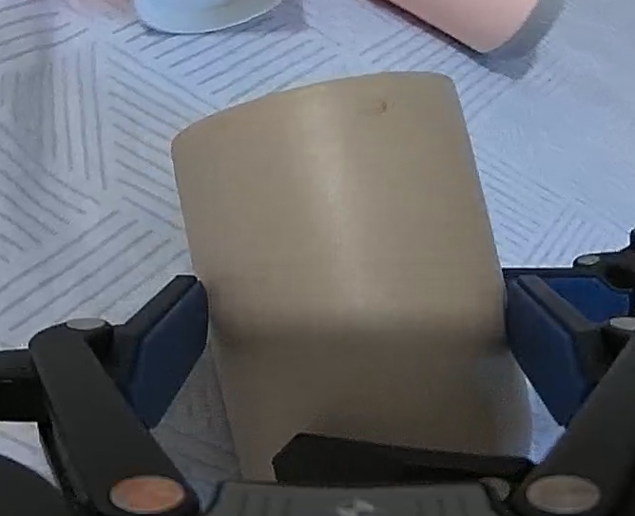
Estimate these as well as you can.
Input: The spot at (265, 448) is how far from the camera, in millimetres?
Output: about 146 mm
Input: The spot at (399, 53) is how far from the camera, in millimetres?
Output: about 293 mm
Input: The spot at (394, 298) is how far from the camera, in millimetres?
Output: about 136 mm
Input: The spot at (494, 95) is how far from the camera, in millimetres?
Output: about 314 mm
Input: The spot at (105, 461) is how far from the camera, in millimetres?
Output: about 72 mm
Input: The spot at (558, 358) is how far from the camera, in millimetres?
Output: about 118 mm
